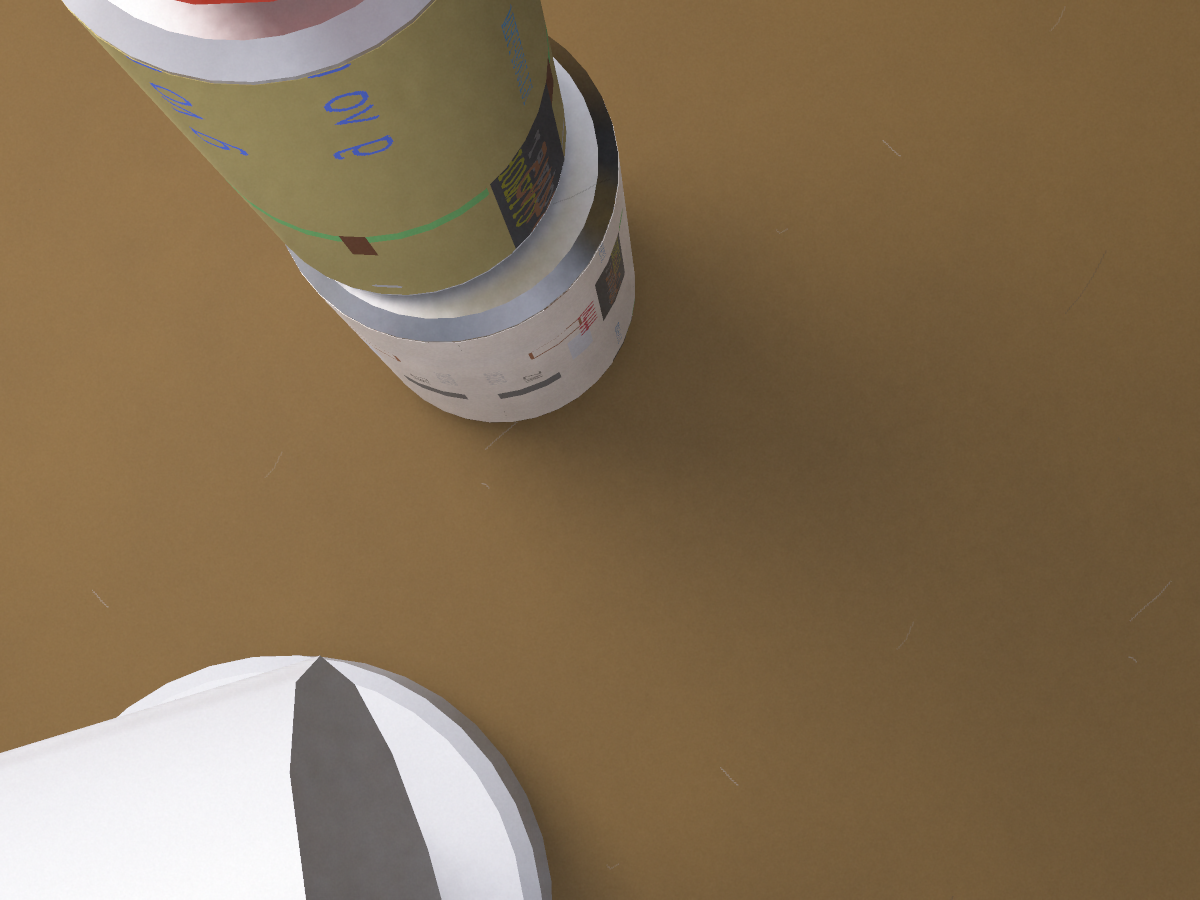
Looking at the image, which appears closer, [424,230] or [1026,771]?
[424,230]

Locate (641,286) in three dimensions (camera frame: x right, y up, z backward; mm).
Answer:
(12, 45, -430)

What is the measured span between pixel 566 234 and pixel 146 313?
0.169 m

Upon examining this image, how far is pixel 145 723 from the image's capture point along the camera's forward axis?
0.829 ft

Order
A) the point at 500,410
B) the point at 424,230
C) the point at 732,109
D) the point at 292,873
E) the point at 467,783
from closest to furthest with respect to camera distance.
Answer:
the point at 292,873 → the point at 424,230 → the point at 467,783 → the point at 500,410 → the point at 732,109

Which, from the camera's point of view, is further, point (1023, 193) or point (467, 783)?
point (1023, 193)

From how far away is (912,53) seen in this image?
43.6 cm

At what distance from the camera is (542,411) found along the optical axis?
16.40 inches

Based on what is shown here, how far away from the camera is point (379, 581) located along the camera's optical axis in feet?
1.385

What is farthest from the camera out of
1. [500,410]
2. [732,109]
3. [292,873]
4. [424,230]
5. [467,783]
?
[732,109]

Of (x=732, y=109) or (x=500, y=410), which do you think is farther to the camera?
(x=732, y=109)

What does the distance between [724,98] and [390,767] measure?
224 millimetres

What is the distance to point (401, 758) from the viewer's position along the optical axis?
38.0 centimetres

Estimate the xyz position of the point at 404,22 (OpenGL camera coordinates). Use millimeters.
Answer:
(-26, 56, -203)

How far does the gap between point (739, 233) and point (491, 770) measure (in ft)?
0.531

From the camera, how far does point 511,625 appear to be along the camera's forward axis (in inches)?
16.46

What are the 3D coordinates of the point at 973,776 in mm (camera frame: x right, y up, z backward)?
(98, -86, -405)

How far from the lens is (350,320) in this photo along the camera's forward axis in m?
0.329

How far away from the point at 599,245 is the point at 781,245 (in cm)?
11.8

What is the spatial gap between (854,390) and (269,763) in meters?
0.234

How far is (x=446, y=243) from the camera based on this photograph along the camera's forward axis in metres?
0.287

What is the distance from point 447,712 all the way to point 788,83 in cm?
19.8

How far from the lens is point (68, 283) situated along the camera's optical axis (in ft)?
1.442
